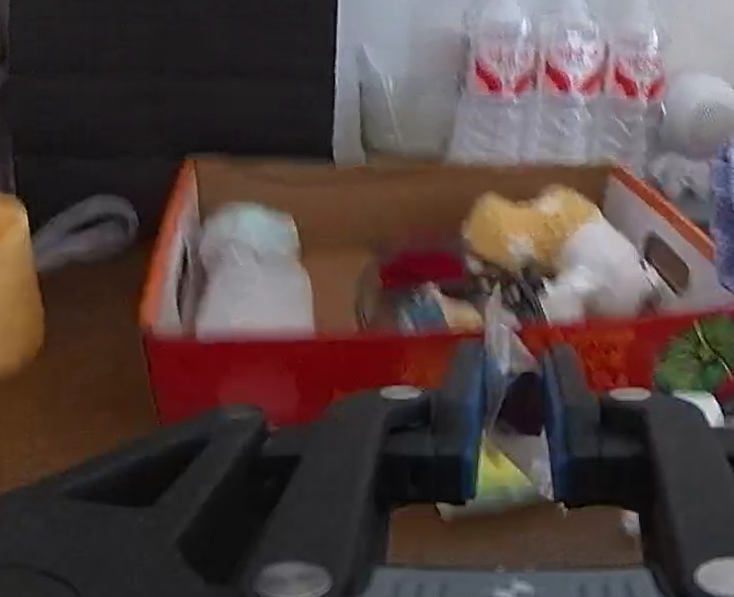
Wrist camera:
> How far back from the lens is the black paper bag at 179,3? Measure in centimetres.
50cm
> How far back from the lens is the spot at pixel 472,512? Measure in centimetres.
34cm
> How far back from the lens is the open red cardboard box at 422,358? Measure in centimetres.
36cm
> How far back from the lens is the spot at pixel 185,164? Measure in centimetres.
52cm
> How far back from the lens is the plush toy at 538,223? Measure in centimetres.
52cm
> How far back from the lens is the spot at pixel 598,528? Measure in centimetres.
33cm
